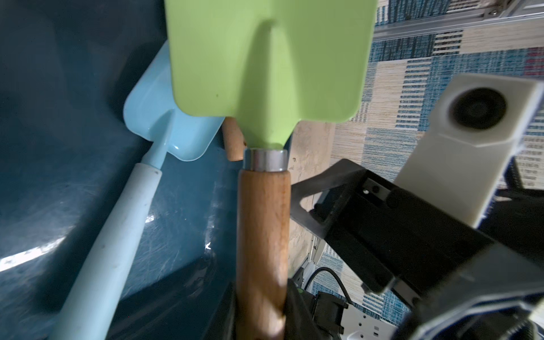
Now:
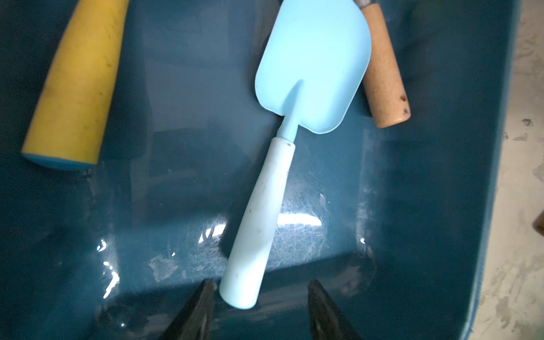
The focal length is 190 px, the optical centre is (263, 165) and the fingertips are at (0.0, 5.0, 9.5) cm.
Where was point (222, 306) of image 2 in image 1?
out of view
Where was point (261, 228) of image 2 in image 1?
[118, 262]
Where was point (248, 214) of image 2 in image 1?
[101, 250]
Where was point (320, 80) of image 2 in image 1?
[188, 117]
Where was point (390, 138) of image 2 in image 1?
[234, 167]
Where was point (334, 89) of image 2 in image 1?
[199, 126]
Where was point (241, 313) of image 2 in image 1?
out of view
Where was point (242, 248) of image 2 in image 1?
[90, 291]
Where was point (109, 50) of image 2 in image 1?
out of view
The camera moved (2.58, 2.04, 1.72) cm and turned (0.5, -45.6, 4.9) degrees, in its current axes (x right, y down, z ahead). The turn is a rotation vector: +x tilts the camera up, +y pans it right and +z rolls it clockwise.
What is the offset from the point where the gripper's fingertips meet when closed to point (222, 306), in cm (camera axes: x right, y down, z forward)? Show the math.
Same point in image 1: out of view, so can't triangulate
Depth ≈ 13.9 cm
Right of the camera ≈ -2.9 cm
Down from the camera ≈ 9.7 cm
Offset = (right, down, depth) - fingertips = (-2.9, 9.7, 13.9) - (0.0, 5.0, 9.5) = (-2.9, 4.7, 4.4) cm
Between the fingers? no
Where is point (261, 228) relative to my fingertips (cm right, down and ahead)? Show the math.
Same point in image 1: (118, 262)
Lens distortion: small
Without the rotation = (118, 262) rotated by (-0.5, 45.6, -4.9) degrees = (297, 250)
Shift in x = 297 - 261 = 36 px
Pixels from centre = 297 - 263 = 34 px
Depth = (focal length · move right - pixels from centre · move ahead) / shift = (190 · 2.58 - 34 · 1.72) / 36 = (490.2 - 58.48) / 36 = 431.72 / 36 = 12.0 cm
Right of the camera ≈ -0.1 cm
Down from the camera ≈ 3.7 cm
Offset = (right, down, depth) - fingertips = (-0.1, 3.7, 12.0) - (0.0, 5.0, 9.5) = (-0.1, -1.3, 2.5) cm
Between the fingers? no
